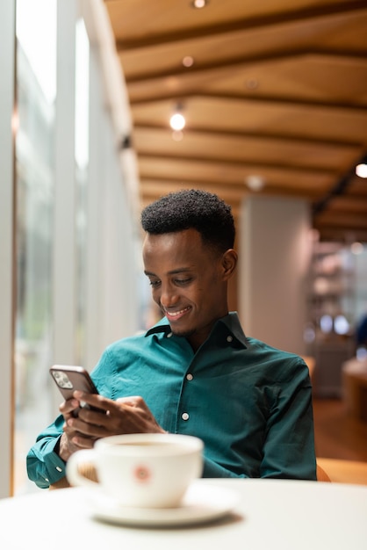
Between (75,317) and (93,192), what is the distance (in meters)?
1.62

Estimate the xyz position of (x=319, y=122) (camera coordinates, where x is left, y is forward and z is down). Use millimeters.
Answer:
(-1357, 7211, -1523)

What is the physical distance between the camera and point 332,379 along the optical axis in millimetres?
12523

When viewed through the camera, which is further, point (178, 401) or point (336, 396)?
point (336, 396)

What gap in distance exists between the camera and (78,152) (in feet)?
15.9

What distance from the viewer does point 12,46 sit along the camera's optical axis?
2.25 meters

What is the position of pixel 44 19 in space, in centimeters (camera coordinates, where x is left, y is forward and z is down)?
(70, 365, -129)

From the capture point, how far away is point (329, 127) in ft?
24.3

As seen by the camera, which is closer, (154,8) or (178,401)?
(178,401)

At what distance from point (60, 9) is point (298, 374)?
2.62 metres

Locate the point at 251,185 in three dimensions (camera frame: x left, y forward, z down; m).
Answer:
(-0.97, 10.30, -1.27)

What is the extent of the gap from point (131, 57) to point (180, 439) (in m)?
4.73

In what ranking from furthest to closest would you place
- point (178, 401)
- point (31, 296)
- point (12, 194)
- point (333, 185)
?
point (333, 185) > point (31, 296) > point (12, 194) > point (178, 401)

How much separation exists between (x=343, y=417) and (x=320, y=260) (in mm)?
4361

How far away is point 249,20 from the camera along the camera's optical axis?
4824 mm

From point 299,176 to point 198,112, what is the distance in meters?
3.18

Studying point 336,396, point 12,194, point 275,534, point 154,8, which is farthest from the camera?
point 336,396

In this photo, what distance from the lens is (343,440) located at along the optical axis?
7.20m

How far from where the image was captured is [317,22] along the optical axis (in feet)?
16.0

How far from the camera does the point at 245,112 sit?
272 inches

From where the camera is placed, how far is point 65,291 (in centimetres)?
364

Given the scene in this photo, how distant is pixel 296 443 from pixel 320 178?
8734 millimetres

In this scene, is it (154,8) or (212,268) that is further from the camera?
(154,8)
